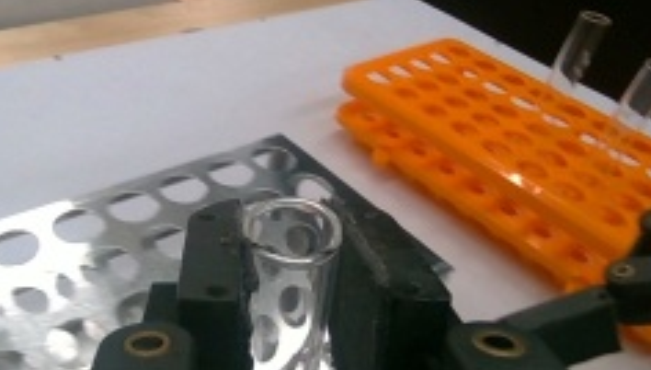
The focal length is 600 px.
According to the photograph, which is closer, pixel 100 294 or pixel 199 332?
pixel 199 332

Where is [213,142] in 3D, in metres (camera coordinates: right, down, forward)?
(-0.074, -0.028, 0.389)

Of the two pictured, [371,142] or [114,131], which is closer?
[114,131]

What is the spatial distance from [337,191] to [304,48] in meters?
0.299

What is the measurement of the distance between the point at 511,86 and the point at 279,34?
0.207 m

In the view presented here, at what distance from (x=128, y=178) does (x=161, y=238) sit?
0.150 meters

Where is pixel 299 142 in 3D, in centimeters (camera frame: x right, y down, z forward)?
(-1.9, -2.8, 40.9)

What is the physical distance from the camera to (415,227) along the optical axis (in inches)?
14.16

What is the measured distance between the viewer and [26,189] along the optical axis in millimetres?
312

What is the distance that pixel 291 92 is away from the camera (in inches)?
18.10

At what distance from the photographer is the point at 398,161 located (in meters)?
0.385

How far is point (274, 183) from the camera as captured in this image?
24.5 centimetres

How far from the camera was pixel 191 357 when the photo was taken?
0.068 metres

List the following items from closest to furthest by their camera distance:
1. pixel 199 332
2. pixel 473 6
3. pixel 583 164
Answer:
1. pixel 199 332
2. pixel 583 164
3. pixel 473 6

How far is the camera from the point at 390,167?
397 millimetres

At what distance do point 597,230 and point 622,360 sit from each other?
65 mm

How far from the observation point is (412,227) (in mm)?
359

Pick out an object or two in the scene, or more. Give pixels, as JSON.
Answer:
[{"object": "clear glass test tube", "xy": [279, 368]}]
